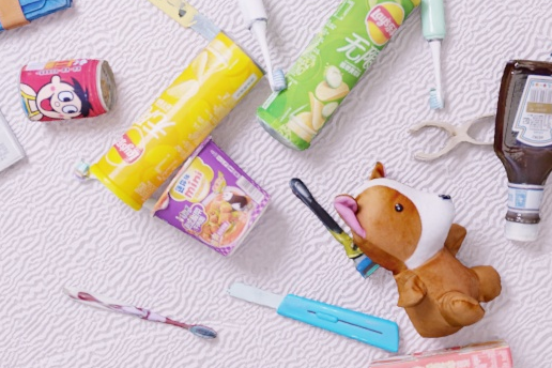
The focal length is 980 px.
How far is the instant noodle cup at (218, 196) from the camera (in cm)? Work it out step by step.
Edge pixels: (212, 139), (156, 218)
Real size parallel to the image plane ≈ 10.6 cm
Size in the image = sqrt((212 - 156)^2 + (218 - 139)^2) = 97 px
Depth = focal length * real size / size in the image = 980 * 10.6 / 97 = 107.1 cm
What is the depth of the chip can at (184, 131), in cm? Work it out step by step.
Edge pixels: (245, 53), (110, 191)
Real size parallel to the image plane ≈ 21.2 cm
Size in the image = sqrt((245 - 110)^2 + (191 - 53)^2) = 193 px
Depth = focal length * real size / size in the image = 980 * 21.2 / 193 = 107.6 cm
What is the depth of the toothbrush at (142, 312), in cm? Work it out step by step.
Edge pixels: (67, 292), (217, 335)
Real size parallel to the image plane ≈ 17.9 cm
Size in the image = sqrt((217 - 67)^2 + (335 - 292)^2) = 156 px
Depth = focal length * real size / size in the image = 980 * 17.9 / 156 = 112.4 cm
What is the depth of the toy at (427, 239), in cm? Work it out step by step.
Edge pixels: (373, 165), (479, 321)
Real size parallel to the image plane ≈ 20.1 cm
Size in the image = sqrt((479 - 373)^2 + (321 - 165)^2) = 189 px
Depth = focal length * real size / size in the image = 980 * 20.1 / 189 = 104.2 cm
